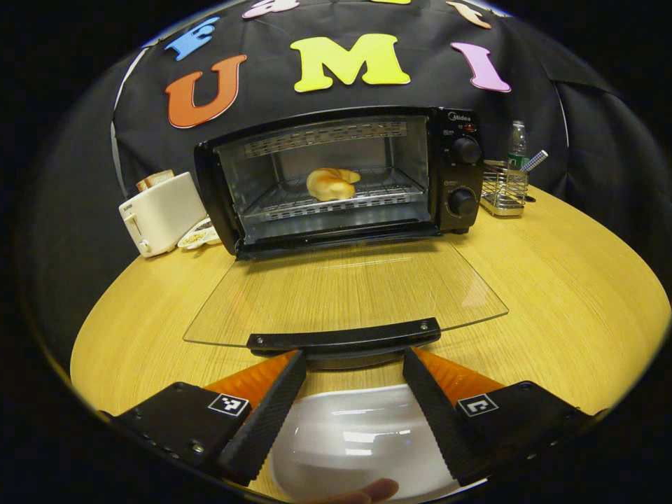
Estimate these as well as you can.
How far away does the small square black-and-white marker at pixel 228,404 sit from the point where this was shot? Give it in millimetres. Approx. 63mm
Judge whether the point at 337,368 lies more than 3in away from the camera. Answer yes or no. Yes
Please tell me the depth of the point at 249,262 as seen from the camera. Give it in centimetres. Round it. Approx. 30cm
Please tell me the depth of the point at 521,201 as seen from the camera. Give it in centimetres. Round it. Approx. 26cm
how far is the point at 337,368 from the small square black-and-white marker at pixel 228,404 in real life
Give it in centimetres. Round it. Approx. 9cm
